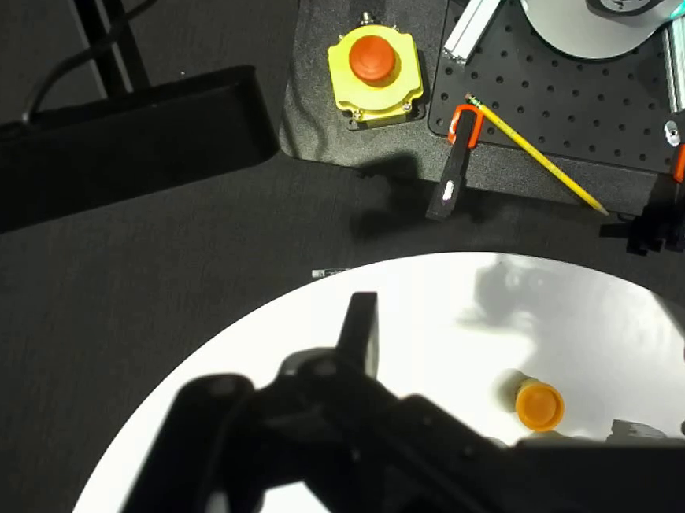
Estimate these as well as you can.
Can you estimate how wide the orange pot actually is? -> 0.052 m
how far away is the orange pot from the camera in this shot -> 0.613 m
